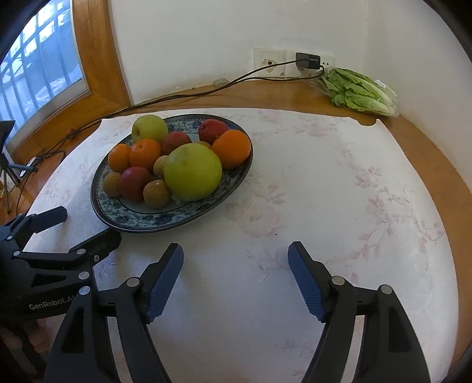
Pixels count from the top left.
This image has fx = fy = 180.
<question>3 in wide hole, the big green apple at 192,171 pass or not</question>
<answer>yes</answer>
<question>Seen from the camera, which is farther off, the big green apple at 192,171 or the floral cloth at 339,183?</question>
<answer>the floral cloth</answer>
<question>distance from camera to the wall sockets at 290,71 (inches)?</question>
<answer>about 15.8 in</answer>
